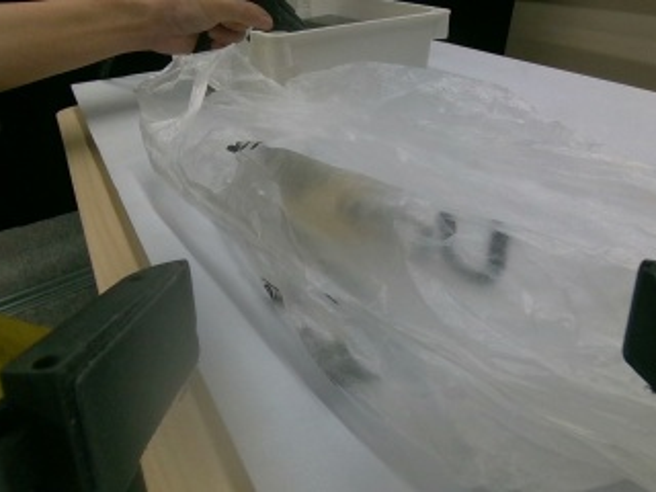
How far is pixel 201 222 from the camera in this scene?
11.34 inches

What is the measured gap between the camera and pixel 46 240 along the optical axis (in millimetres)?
1485

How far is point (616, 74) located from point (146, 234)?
5.233 ft

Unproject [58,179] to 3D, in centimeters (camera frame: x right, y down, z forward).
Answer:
(-78.9, -19.6, 138.1)

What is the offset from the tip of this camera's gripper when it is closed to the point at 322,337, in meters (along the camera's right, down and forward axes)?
(-0.021, 0.032, 0.079)

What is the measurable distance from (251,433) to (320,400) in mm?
28

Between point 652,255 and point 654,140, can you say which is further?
point 654,140

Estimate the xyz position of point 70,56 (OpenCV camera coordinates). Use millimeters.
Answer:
(-226, -167, 412)

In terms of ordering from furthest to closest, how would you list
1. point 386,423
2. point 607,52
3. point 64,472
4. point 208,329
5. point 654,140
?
point 607,52 → point 654,140 → point 208,329 → point 386,423 → point 64,472

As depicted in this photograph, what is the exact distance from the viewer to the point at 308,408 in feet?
0.564

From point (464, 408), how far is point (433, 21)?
386mm

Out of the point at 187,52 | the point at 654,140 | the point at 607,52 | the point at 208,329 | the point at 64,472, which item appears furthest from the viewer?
the point at 607,52

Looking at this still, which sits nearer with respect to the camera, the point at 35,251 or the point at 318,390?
the point at 318,390

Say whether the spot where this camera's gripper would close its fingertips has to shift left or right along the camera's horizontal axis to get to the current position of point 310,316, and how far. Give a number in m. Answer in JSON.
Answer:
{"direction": "left", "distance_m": 0.026}

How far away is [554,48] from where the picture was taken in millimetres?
1485

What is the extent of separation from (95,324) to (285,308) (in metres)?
0.145

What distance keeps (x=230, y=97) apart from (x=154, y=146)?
2.79 inches

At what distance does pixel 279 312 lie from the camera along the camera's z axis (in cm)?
21.6

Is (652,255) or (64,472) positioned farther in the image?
(652,255)

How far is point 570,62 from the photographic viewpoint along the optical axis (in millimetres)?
1459

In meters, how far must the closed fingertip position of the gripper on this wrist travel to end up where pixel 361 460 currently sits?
0.080

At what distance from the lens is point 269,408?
17.4 cm

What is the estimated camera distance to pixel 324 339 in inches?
7.43

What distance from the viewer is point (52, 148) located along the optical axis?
1.331 metres

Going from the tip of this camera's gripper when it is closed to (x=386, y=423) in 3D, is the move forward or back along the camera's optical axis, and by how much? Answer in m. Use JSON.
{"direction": "forward", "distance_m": 0.049}

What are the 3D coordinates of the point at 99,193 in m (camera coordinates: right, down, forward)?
(-0.169, -0.039, 0.347)

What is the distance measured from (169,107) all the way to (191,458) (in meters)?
0.258
